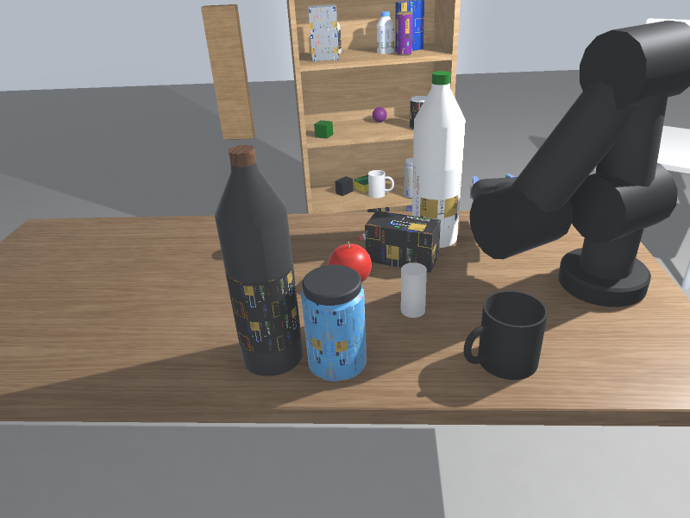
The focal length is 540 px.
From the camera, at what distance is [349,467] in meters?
1.393

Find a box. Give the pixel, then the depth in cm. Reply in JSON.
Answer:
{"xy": [402, 239], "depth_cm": 93.6}

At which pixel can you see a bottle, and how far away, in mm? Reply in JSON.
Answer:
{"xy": [259, 268], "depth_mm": 655}

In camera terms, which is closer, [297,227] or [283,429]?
[297,227]

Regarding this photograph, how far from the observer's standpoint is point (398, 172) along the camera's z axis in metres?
2.270

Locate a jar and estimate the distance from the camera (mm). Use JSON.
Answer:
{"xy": [334, 322], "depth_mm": 670}

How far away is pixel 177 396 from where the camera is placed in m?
0.720

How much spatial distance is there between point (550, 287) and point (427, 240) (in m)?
0.217

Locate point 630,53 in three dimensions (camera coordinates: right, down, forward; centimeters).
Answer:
(36.0, -25.8, 67.8)

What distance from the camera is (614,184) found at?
2.483 feet

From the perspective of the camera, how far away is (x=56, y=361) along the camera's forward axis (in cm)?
79.3

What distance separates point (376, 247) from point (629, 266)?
40.7 cm

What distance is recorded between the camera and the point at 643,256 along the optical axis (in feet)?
3.148

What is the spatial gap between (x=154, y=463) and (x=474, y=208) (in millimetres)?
1118

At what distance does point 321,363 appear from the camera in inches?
28.05

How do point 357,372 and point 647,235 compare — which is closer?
point 357,372

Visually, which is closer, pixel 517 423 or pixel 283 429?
pixel 517 423

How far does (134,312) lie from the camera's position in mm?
888

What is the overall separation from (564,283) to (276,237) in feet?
1.646

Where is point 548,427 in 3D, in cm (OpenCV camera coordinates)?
(55.5, 46.1, 147.2)
